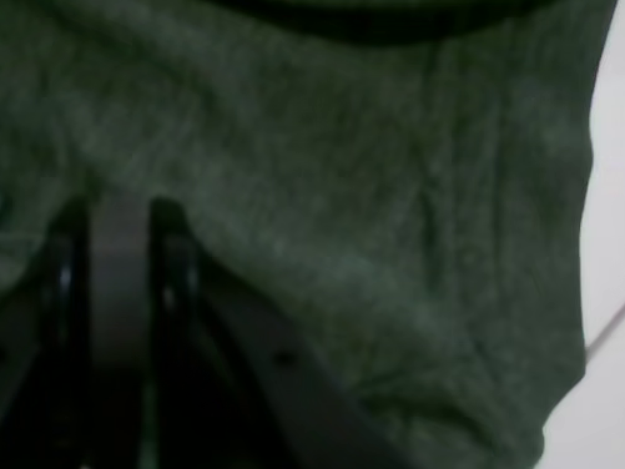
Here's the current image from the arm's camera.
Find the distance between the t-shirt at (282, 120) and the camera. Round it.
0.15m
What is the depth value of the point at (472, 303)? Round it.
0.16m
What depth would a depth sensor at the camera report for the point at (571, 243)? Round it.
0.16m
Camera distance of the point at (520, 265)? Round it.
0.16m
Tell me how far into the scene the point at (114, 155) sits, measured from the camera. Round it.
0.15m
